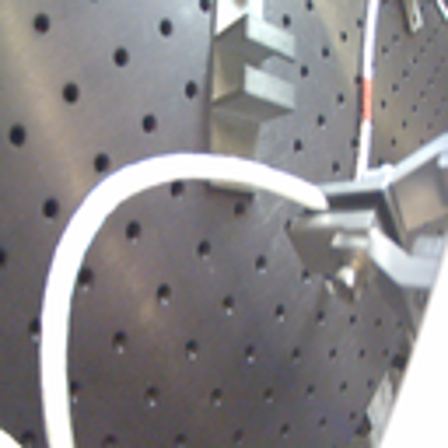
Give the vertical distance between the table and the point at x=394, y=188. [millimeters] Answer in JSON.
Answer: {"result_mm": 84}
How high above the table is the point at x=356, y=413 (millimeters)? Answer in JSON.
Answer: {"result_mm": 0}
